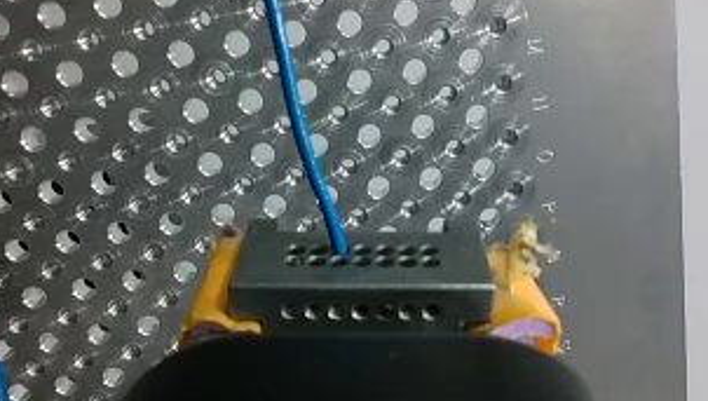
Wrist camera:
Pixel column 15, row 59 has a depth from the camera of 25.0 centimetres.
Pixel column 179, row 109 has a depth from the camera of 25.6 centimetres.
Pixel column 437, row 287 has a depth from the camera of 11.1 centimetres.
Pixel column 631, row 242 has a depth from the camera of 27.3 centimetres.
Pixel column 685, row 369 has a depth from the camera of 29.1 centimetres.
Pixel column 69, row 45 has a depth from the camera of 24.9 centimetres.
